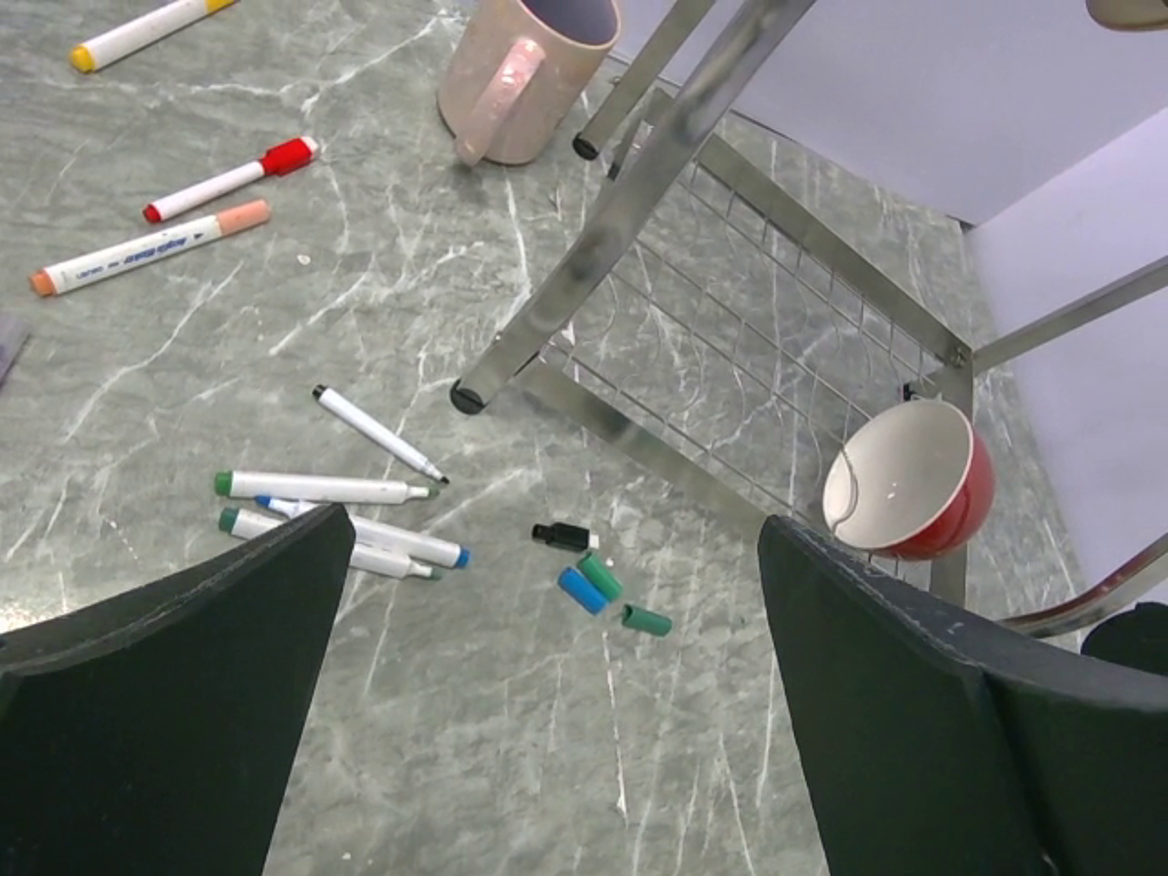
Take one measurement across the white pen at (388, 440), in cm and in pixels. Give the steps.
True size ≈ 8.7 cm
Endpoints: (314, 388), (447, 482)
Size in pixels = sqrt((447 - 314)^2 + (482 - 388)^2) = 163 px
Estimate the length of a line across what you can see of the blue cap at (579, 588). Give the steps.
True size ≈ 3.2 cm
Endpoints: (563, 572), (601, 610)
Size in pixels = sqrt((601 - 563)^2 + (610 - 572)^2) = 54 px
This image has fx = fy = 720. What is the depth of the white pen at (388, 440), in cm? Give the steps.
Depth = focal length * true size / size in pixels = 720 * 8.7 / 163 = 38.4 cm
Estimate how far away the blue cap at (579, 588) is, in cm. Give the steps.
Depth = focal length * true size / size in pixels = 720 * 3.2 / 54 = 42.7 cm
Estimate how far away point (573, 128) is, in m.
0.578
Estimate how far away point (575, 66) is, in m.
0.447
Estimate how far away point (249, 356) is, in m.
0.377
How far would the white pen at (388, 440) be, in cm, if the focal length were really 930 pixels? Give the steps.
Depth = focal length * true size / size in pixels = 930 * 8.7 / 163 = 49.6 cm
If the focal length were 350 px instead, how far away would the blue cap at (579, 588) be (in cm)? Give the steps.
Depth = focal length * true size / size in pixels = 350 * 3.2 / 54 = 20.7 cm
